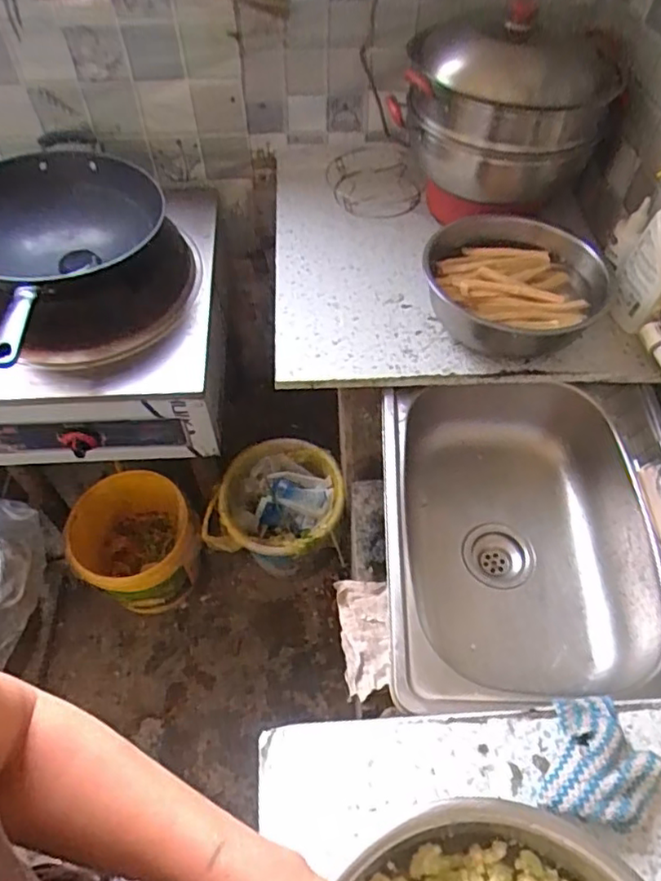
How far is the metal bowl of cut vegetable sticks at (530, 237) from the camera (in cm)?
94.8
